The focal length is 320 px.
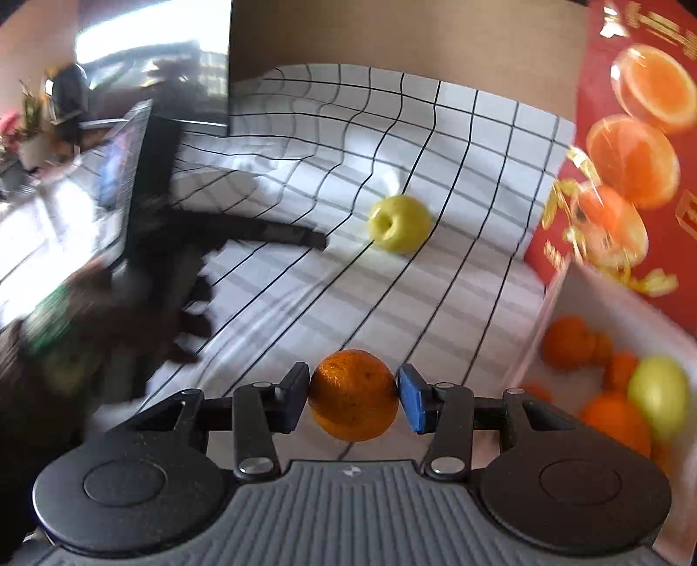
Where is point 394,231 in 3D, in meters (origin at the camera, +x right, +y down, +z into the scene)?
(0.040, -0.058, 0.295)

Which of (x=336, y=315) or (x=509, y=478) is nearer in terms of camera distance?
(x=509, y=478)

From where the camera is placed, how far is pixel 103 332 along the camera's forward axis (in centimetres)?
14.0

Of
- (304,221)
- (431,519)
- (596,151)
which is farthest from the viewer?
(304,221)

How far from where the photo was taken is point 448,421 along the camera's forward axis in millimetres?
73

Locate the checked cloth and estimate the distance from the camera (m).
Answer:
(457,143), 0.337 m

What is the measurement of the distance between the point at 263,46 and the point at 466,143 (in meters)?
0.334

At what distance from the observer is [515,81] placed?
0.833 feet

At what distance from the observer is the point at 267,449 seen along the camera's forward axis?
0.203 ft

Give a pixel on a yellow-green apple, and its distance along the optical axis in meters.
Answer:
[400,223], 0.295 meters

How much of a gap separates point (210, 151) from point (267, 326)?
0.381 meters

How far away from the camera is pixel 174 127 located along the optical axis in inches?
6.07

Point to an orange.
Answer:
(352, 394)

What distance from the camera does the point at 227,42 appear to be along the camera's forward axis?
256 mm

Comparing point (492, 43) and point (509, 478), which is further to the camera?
point (492, 43)

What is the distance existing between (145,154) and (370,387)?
0.167 m

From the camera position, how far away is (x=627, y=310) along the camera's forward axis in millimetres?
207

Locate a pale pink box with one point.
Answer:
[532, 340]

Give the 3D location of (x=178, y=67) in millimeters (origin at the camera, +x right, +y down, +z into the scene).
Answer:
(-229, -301, 306)

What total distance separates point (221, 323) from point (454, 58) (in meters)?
0.366

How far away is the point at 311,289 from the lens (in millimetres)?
305
